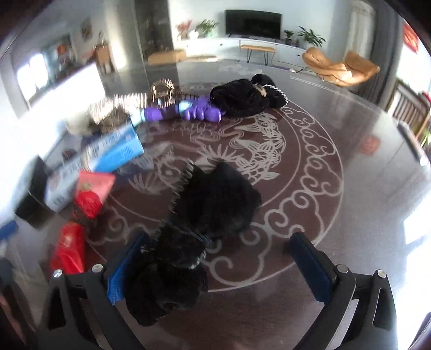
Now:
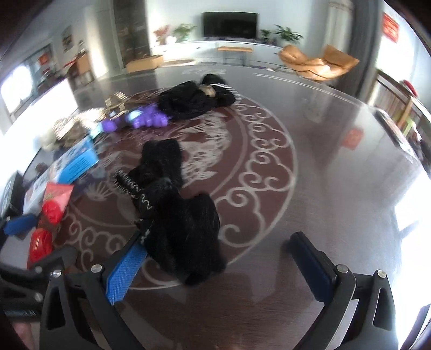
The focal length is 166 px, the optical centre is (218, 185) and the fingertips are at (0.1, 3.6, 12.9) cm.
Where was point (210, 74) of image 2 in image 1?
[261, 74]
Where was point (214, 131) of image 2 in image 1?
[269, 132]
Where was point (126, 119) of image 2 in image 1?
[176, 110]
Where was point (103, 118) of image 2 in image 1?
[146, 106]
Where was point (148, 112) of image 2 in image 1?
[199, 105]
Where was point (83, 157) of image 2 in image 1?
[128, 145]
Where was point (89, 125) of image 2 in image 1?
[131, 111]
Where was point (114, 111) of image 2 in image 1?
[159, 99]
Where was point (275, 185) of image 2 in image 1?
[329, 190]
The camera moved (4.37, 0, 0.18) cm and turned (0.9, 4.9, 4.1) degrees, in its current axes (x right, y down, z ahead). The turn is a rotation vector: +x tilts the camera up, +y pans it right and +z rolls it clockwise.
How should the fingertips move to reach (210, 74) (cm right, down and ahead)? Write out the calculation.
Same point in image 1: (261, 74)
Lens distortion: too large to triangulate
Depth ≈ 19.5 cm
Right of the camera ≈ -1.1 cm
Down from the camera ≈ -15.5 cm
From the fingertips = (right, down, depth) − fingertips = (-1.1, -15.5, 19.5) − (0.1, 3.6, 12.9) = (-1.2, -19.1, 6.6) cm
Between the fingers? no
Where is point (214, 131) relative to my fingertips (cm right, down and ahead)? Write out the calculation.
Same point in image 1: (269, 132)
Lens distortion: too large to triangulate
Depth ≈ 18.2 cm
Right of the camera ≈ -0.5 cm
Down from the camera ≈ -6.2 cm
From the fingertips = (right, down, depth) − fingertips = (-0.5, -6.2, 18.2) − (0.1, 3.6, 12.9) = (-0.6, -9.8, 5.3) cm
Between the fingers? no
